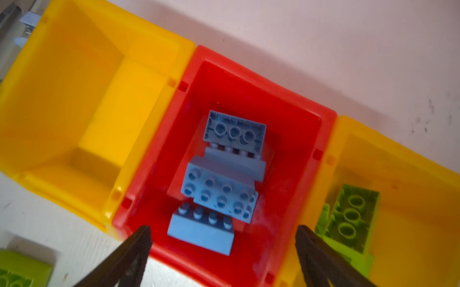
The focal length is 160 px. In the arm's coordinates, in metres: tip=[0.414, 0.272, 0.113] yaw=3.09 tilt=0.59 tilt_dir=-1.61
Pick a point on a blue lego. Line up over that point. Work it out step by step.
Blue lego: pixel (197, 225)
Going straight down, the gripper lands at: (220, 208)
Gap right in the image ≈ -0.022 m
Gap up in the image ≈ -0.017 m
Image right, in the arm's axes = (cos(yaw), sin(yaw)) = (cos(3.09), sin(3.09)) = (-0.999, 0.052)
Image up, in the arm's axes = (-sin(yaw), cos(yaw)) = (-0.052, -0.999)
Move = gap right × image right + gap up × image up = -0.022 × (-0.999, 0.052) + (-0.017) × (-0.052, -0.999) = (0.023, 0.016) m
Goal = tip + move = (0.414, 0.272) + (0.023, 0.016) = (0.437, 0.288) m
Length of the move = √(0.023² + 0.016²) = 0.028 m
Lined up already (within 0.02 m)? 0.028 ≥ 0.02, so no
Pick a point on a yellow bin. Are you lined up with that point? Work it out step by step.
Yellow bin: pixel (395, 169)
Going straight down, the gripper lands at: (220, 208)
Gap right in the image ≈ 0.149 m
Gap up in the image ≈ 0.033 m
Image right, in the arm's axes = (cos(yaw), sin(yaw)) = (cos(3.09), sin(3.09)) = (-0.999, 0.052)
Image up, in the arm's axes = (-sin(yaw), cos(yaw)) = (-0.052, -0.999)
Move = gap right × image right + gap up × image up = 0.149 × (-0.999, 0.052) + 0.033 × (-0.052, -0.999) = (-0.151, -0.025) m
Goal = tip + move = (0.414, 0.272) + (-0.151, -0.025) = (0.263, 0.247) m
Length of the move = √((-0.151)² + (-0.025)²) = 0.153 m
Lined up (within 0.02 m)? 0.153 ≥ 0.02, so no
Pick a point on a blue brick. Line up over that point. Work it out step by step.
Blue brick: pixel (221, 188)
Going straight down, the gripper lands at: (220, 208)
Gap right in the image ≈ 0.001 m
Gap up in the image ≈ 0.017 m
Image right, in the arm's axes = (cos(yaw), sin(yaw)) = (cos(3.09), sin(3.09)) = (-0.999, 0.052)
Image up, in the arm's axes = (-sin(yaw), cos(yaw)) = (-0.052, -0.999)
Move = gap right × image right + gap up × image up = 0.001 × (-0.999, 0.052) + 0.017 × (-0.052, -0.999) = (-0.002, -0.017) m
Goal = tip + move = (0.414, 0.272) + (-0.002, -0.017) = (0.412, 0.255) m
Length of the move = √((-0.002)² + (-0.017)²) = 0.017 m
Lined up already (within 0.02 m)? 0.017 < 0.02, so yes
